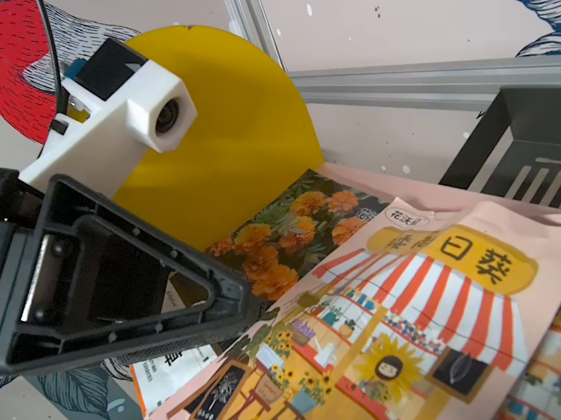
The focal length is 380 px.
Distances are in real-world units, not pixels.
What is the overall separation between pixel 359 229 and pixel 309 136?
117mm

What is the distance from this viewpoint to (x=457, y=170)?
0.296m

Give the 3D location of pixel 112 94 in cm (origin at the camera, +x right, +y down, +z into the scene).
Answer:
(-7.8, -4.9, 19.0)

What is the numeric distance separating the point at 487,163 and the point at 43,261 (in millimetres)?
330

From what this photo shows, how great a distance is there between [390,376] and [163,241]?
97 millimetres

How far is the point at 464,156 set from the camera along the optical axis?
29.8 cm

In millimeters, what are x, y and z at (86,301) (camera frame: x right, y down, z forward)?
(-71, 32, 142)

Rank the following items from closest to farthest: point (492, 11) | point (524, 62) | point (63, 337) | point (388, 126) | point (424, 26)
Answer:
point (63, 337)
point (524, 62)
point (492, 11)
point (424, 26)
point (388, 126)

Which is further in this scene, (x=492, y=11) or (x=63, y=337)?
(x=492, y=11)

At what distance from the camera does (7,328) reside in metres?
0.127

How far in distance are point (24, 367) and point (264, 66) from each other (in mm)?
230

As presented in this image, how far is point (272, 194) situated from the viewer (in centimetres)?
30.9

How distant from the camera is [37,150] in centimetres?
53.1

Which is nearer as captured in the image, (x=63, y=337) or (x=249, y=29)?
(x=63, y=337)

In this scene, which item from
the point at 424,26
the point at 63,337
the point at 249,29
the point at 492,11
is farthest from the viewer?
the point at 249,29

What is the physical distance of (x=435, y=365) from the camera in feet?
0.425

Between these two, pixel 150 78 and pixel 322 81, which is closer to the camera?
pixel 150 78

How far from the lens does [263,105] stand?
29.3cm

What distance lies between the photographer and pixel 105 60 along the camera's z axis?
7.66 inches

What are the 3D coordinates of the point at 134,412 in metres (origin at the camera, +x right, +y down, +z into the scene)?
(-0.256, 0.337, 0.665)

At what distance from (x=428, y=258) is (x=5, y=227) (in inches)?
6.49

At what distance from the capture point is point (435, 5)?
0.390m
